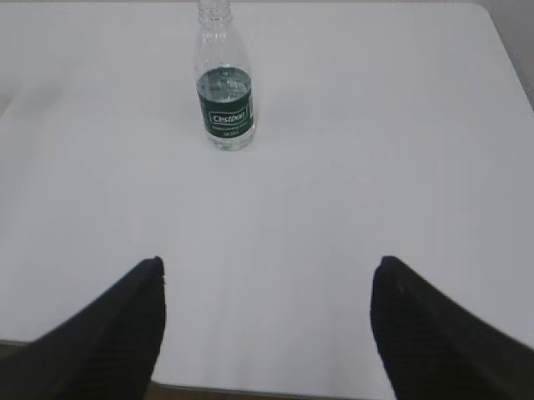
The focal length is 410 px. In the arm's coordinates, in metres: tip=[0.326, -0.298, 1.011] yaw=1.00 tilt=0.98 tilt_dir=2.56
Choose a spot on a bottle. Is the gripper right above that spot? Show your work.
Bottle: at (221, 60)
Where the gripper would land: (254, 378)
Gap right in the image ≈ -0.034 m
Gap up in the image ≈ 0.269 m
Image right, in the arm's axes = (cos(yaw), sin(yaw)) = (cos(1.00), sin(1.00)) = (0.540, 0.841)
Image up, in the arm's axes = (-sin(yaw), cos(yaw)) = (-0.841, 0.540)
Move = gap right × image right + gap up × image up = -0.034 × (0.540, 0.841) + 0.269 × (-0.841, 0.540) = (-0.245, 0.117) m
Goal = tip + move = (0.326, -0.298) + (-0.245, 0.117) = (0.081, -0.181) m
Distance to move = √((-0.245)² + 0.117²) = 0.272 m
Lined up (within 0.02 m)? 0.272 ≥ 0.02, so no
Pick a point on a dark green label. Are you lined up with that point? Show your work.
Dark green label: at (227, 120)
Where the gripper would land: (254, 378)
Gap right in the image ≈ -0.031 m
Gap up in the image ≈ 0.251 m
Image right, in the arm's axes = (cos(yaw), sin(yaw)) = (cos(1.00), sin(1.00)) = (0.540, 0.841)
Image up, in the arm's axes = (-sin(yaw), cos(yaw)) = (-0.841, 0.540)
Move = gap right × image right + gap up × image up = -0.031 × (0.540, 0.841) + 0.251 × (-0.841, 0.540) = (-0.228, 0.109) m
Goal = tip + move = (0.326, -0.298) + (-0.228, 0.109) = (0.098, -0.189) m
Distance to move = √((-0.228)² + 0.109²) = 0.253 m
Lined up (within 0.02 m)? 0.253 ≥ 0.02, so no
